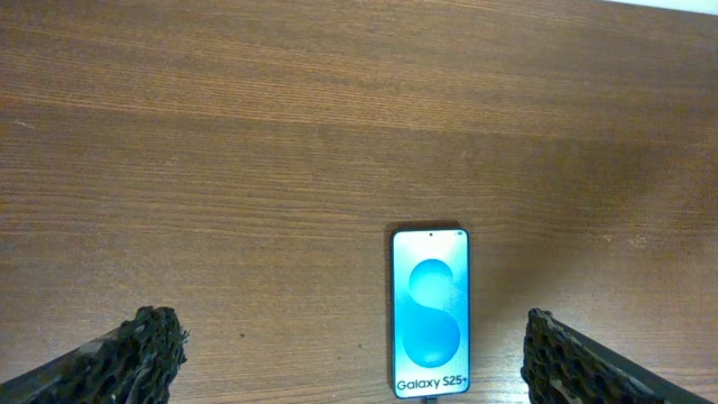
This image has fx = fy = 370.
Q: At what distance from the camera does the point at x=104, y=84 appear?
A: It's 300 millimeters away.
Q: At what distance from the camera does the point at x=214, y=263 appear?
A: It's 315 millimeters away.
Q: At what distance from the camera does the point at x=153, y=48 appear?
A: It's 307 millimeters away.
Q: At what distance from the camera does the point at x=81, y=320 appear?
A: It's 297 millimeters away.
